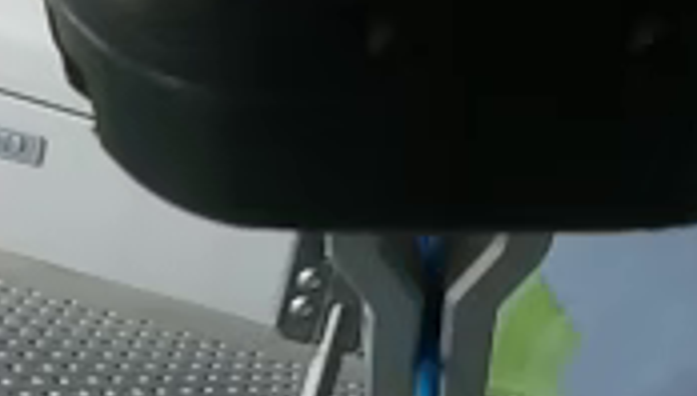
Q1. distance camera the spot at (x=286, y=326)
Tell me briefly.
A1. Its depth is about 287 millimetres.

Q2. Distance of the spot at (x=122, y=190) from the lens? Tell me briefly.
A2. About 1136 millimetres.

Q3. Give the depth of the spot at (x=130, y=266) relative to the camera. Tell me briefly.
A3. That's 1146 millimetres.

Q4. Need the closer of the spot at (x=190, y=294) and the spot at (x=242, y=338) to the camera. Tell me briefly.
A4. The spot at (x=242, y=338) is closest.

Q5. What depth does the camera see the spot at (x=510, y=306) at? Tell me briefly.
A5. Looks like 726 millimetres.

